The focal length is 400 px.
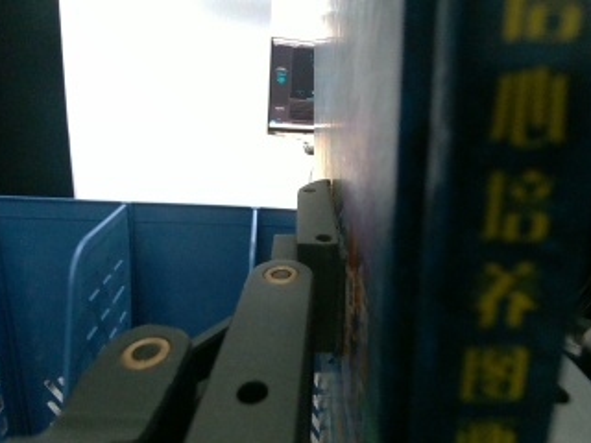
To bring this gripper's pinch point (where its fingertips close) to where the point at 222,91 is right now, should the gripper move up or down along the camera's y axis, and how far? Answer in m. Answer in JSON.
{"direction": "up", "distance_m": 0.467}

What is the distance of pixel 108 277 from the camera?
0.771 feet

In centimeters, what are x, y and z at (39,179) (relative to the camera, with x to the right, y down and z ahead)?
(-64.9, -10.6, 106.1)

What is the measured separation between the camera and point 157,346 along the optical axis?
6.6cm

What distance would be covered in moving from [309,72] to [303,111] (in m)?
0.15

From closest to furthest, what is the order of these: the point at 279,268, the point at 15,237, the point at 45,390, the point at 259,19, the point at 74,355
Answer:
1. the point at 279,268
2. the point at 74,355
3. the point at 15,237
4. the point at 45,390
5. the point at 259,19

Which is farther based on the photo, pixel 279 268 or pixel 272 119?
pixel 272 119

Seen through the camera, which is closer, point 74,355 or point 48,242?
point 74,355

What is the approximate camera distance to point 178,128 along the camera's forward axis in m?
1.44

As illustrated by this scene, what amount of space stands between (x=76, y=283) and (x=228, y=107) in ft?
4.54

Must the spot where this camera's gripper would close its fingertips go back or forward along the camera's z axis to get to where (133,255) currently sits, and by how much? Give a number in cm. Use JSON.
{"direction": "forward", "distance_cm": 16.9}

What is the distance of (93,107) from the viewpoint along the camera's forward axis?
4.297 ft

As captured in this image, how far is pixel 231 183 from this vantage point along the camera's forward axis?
5.224ft

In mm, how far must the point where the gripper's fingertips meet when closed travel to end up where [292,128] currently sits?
1589

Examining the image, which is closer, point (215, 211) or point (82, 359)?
point (82, 359)

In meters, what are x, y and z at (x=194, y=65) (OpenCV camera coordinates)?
(-0.345, -0.539, 1.406)

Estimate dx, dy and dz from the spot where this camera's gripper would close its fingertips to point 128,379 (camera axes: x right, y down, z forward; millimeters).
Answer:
(-36, 27, -48)

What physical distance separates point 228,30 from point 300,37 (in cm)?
30.6

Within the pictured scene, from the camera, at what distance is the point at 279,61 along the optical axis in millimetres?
1556

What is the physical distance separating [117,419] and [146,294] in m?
0.25

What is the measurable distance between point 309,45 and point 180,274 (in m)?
1.48

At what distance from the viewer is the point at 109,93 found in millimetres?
1316

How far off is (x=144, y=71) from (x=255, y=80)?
383mm

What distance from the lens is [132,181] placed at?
142.5cm

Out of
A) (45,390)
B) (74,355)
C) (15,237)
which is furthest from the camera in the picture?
(45,390)

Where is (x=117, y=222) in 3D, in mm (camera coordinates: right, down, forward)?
(-105, 1, 245)

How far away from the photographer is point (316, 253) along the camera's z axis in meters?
0.09
